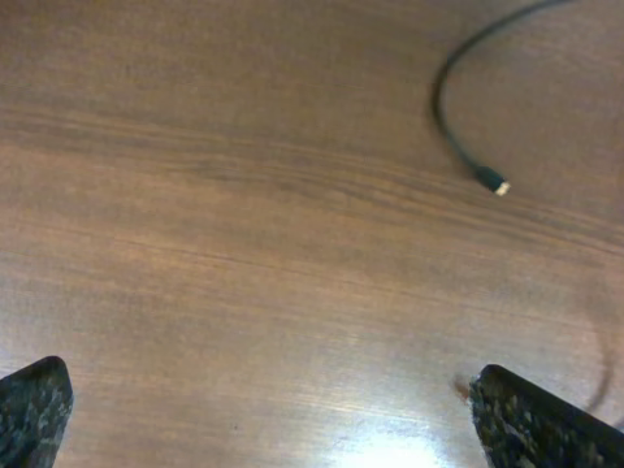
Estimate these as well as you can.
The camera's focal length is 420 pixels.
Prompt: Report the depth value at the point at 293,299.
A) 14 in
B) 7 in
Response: A) 14 in

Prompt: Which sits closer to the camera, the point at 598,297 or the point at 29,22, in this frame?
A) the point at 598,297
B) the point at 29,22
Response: B) the point at 29,22

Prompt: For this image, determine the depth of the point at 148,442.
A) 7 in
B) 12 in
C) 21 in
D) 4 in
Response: B) 12 in

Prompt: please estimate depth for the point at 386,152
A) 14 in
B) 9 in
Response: A) 14 in

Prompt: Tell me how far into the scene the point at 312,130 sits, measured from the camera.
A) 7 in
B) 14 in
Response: B) 14 in

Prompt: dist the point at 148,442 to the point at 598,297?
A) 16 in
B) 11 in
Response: A) 16 in

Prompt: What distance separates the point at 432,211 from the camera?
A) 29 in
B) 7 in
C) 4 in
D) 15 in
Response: D) 15 in

